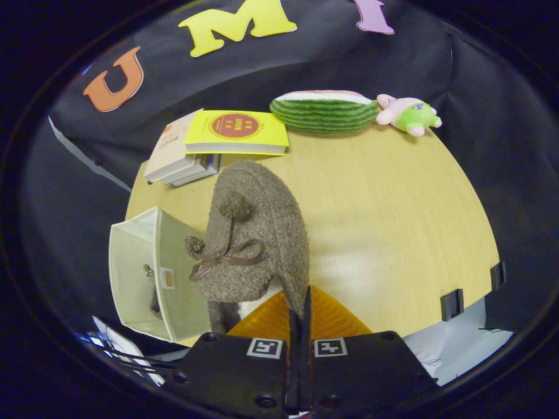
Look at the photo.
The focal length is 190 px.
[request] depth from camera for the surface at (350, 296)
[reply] 29.8 centimeters
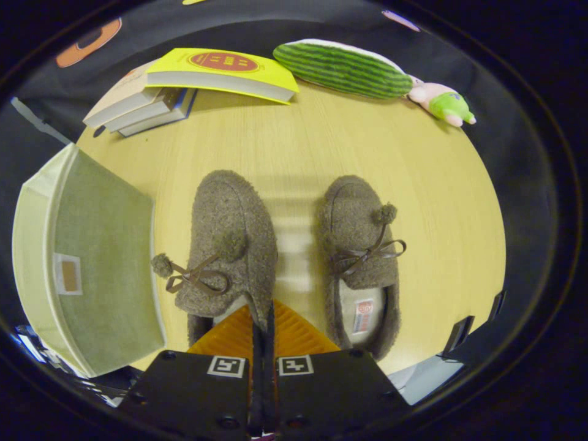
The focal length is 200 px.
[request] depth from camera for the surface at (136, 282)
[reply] 17.7 centimeters
